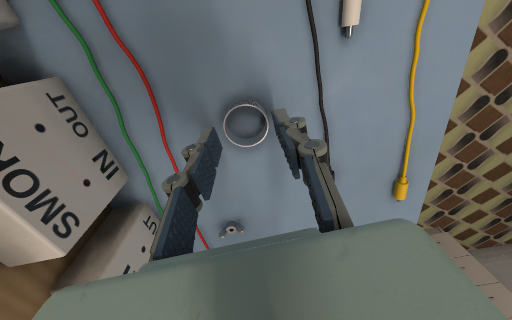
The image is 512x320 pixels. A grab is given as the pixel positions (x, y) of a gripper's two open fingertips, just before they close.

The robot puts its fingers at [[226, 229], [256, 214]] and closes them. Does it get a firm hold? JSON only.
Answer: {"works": false, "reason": "finger_hits_object"}

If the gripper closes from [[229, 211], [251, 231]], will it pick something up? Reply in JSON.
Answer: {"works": true}

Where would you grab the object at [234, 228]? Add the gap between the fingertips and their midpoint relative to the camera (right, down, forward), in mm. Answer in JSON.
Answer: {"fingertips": [[217, 233], [247, 218]], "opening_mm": 55, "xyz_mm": [-35, 97, 291]}

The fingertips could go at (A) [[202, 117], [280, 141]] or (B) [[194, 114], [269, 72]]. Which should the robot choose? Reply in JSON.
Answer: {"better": "A", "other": "slips"}

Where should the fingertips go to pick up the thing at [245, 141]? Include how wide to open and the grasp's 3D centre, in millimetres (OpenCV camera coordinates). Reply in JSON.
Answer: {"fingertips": [[213, 122], [278, 121]], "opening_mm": 68, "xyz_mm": [-10, -40, 209]}

